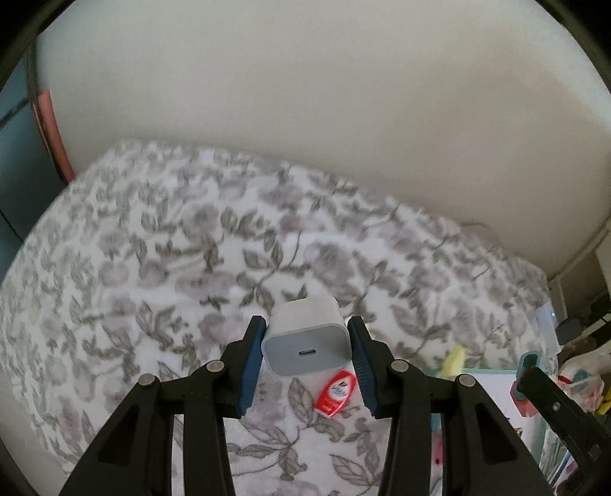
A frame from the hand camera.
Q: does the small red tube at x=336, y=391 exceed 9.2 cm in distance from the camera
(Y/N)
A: Y
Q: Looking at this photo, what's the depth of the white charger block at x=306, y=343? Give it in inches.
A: around 3.9 in
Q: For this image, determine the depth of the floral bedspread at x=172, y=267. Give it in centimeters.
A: around 28.6 cm
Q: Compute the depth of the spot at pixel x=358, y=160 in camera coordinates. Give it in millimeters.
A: around 410 mm
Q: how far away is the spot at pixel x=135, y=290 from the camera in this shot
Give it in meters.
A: around 0.258 m
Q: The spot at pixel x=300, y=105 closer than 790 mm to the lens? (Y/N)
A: Y
